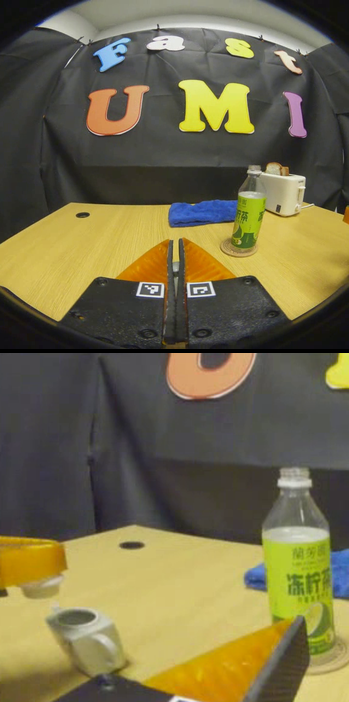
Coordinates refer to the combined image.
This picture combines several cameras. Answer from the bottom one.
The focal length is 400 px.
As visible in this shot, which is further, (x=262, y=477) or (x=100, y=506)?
(x=100, y=506)

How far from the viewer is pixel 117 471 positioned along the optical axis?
123.5 cm

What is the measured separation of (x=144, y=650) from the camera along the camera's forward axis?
0.429m

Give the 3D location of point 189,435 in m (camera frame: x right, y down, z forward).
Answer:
(0.031, -0.249, 0.955)

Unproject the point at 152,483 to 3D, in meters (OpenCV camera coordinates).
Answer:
(-0.062, -0.127, 1.087)

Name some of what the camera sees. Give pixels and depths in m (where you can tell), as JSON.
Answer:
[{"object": "teapot", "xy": [87, 638]}, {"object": "coaster", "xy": [333, 660], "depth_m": 0.345}, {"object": "water bottle", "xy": [299, 566]}]

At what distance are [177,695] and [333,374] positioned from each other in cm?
71.8

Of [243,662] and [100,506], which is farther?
[100,506]

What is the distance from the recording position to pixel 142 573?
2.305 feet

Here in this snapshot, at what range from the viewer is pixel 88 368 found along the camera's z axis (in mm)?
1230

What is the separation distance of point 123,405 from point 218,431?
0.421m

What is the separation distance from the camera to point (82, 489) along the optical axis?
130.0 centimetres

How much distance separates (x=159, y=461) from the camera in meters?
1.048

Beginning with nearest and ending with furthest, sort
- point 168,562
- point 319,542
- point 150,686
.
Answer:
1. point 150,686
2. point 319,542
3. point 168,562

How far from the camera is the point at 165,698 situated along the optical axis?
10.0 cm

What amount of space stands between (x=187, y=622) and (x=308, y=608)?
0.645ft

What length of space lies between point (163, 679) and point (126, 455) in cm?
110.9

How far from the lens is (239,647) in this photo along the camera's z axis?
0.138m
